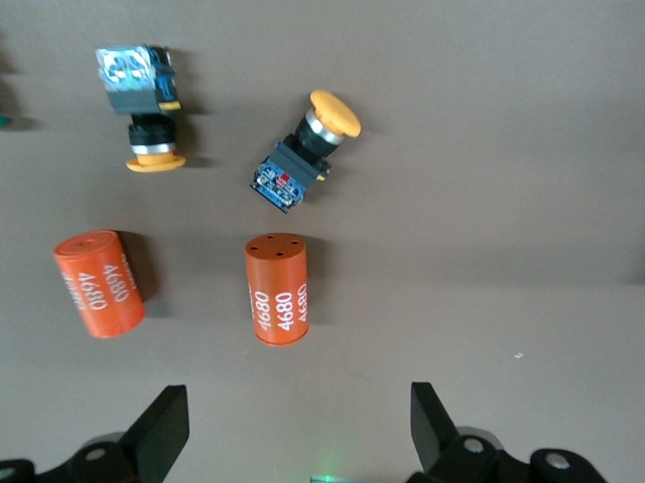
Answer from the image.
If this image loads line by line from the top down, which of the yellow-capped button at (333, 111) or the orange cylinder at (91, 259) appears on screen first?
(A) the orange cylinder
(B) the yellow-capped button
Answer: (B) the yellow-capped button
Seen from behind a backlit sign showing this photo, does the yellow-capped button at (333, 111) appear to the right or left of the orange cylinder at (91, 259)?
(A) left
(B) right
Answer: (A) left
If the orange cylinder at (91, 259) and the yellow-capped button at (333, 111) swapped places, would the orange cylinder at (91, 259) end up farther right in the picture?
(A) yes
(B) no
Answer: (A) yes
